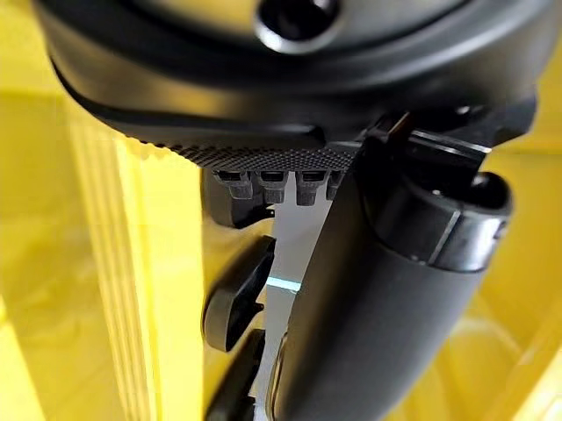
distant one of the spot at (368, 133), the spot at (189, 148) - the spot at (189, 148)
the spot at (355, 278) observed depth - 0.067 m
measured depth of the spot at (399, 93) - 0.053 m
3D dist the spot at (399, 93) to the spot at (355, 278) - 0.042 m
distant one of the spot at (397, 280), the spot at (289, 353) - the spot at (289, 353)
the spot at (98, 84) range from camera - 0.059 m
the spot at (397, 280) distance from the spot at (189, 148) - 0.072 m
